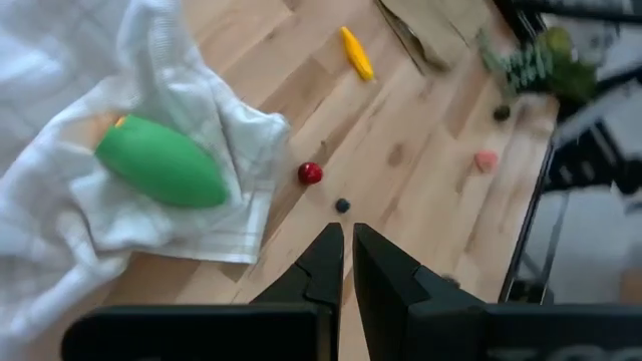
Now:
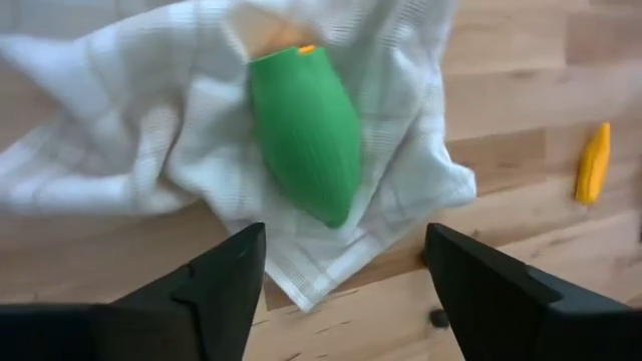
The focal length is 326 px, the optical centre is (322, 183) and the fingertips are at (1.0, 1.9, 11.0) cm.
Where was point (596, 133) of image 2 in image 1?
[343, 36]
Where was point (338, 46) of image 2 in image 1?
[138, 106]
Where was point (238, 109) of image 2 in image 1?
[111, 181]
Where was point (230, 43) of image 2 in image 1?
[73, 150]
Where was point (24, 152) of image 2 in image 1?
out of view
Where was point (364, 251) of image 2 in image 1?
[260, 203]
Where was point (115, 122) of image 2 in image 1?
[42, 242]
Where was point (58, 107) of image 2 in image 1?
out of view
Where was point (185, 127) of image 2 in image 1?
[87, 214]
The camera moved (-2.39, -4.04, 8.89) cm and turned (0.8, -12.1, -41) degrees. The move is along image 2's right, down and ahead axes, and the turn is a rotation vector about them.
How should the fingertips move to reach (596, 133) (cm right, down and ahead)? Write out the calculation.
Match in image 1: (343, 36)
Lens distortion: small
Corrected for the turn = (343, 36) rotated by (-0.8, 12.1, 41) degrees = (506, 109)
Disparity in x = 506 - 596 = -90 px
Pixels from centre = 506 - 322 = 184 px
Depth = (focal length * move right - pixels from centre * move ahead) / disparity = (326 * (-2.39) - 184 * 8.89) / (-90) = (-779.14 - 1635.76) / (-90) = -2414.9 / (-90) = 26.8 cm
Right of the camera ~ 22.8 cm
Down from the camera ~ -4.1 cm
From the fingertips = (right, down, depth) - fingertips = (22.8, -4.1, 26.8) - (1.0, 1.9, 11.0) = (21.8, -6.0, 15.8) cm
Between the fingers? no
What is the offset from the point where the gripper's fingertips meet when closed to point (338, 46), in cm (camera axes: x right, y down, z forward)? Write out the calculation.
Match in image 1: (138, 106)
Lens distortion: small
Corrected for the turn = (138, 106) rotated by (-0.8, 12.1, 41) degrees = (300, 44)
Disparity in x = 300 - 338 = -38 px
Pixels from centre = 300 - 322 = -22 px
Depth = (focal length * move right - pixels from centre * move ahead) / disparity = (326 * (-2.39) - (-22) * 8.89) / (-38) = (-779.14 - (-195.58)) / (-38) = -583.56 / (-38) = 15.4 cm
Right of the camera = (x - centre x) * depth / focal length = (338 - 322) * 15.4 / 326 = 0.8 cm
Down from the camera = (y - centre y) * depth / focal length = (46 - 183) * 15.4 / 326 = -6.5 cm
From the fingertips = (right, down, depth) - fingertips = (0.8, -6.5, 15.4) - (1.0, 1.9, 11.0) = (-0.2, -8.4, 4.4) cm
Between the fingers? no
